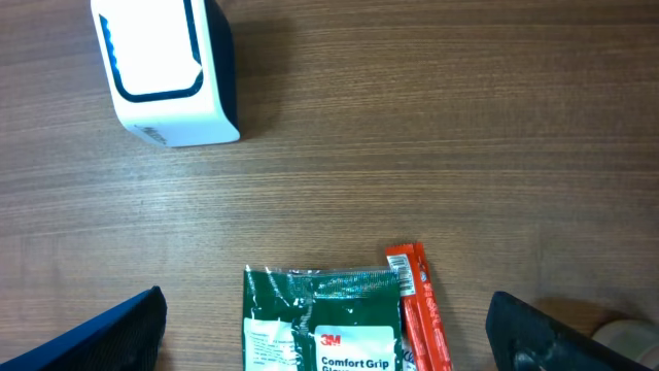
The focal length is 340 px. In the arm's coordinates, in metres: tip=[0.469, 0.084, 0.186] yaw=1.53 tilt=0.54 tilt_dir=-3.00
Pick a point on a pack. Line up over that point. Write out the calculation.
Pack: pixel (321, 315)
Going straight down, the gripper lands at: (352, 248)
Offset right in the image ≈ -0.023 m
Offset up in the image ≈ -0.051 m
Image right, in the arm's axes = (cos(yaw), sin(yaw)) = (cos(1.53), sin(1.53)) = (0.041, 0.999)
Image up, in the arm's axes = (-sin(yaw), cos(yaw)) = (-0.999, 0.041)
Move = offset right × image right + offset up × image up = -0.023 × (0.041, 0.999) + (-0.051) × (-0.999, 0.041) = (0.050, -0.025) m
New position = tip + move = (0.469, 0.084) + (0.050, -0.025) = (0.519, 0.059) m
Distance to move = √(0.050² + (-0.025)²) = 0.056 m
Lined up already (within 0.02 m)? 0.056 ≥ 0.02, so no
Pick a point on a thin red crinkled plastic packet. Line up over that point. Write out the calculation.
Thin red crinkled plastic packet: pixel (406, 256)
Going straight down, the gripper lands at: (352, 248)
Offset right in the image ≈ 0.044 m
Offset up in the image ≈ -0.005 m
Image right, in the arm's axes = (cos(yaw), sin(yaw)) = (cos(1.53), sin(1.53)) = (0.041, 0.999)
Image up, in the arm's axes = (-sin(yaw), cos(yaw)) = (-0.999, 0.041)
Move = offset right × image right + offset up × image up = 0.044 × (0.041, 0.999) + (-0.005) × (-0.999, 0.041) = (0.007, 0.044) m
New position = tip + move = (0.469, 0.084) + (0.007, 0.044) = (0.476, 0.128) m
Distance to move = √(0.007² + 0.044²) = 0.045 m
Lined up already (within 0.02 m)? 0.045 ≥ 0.02, so no
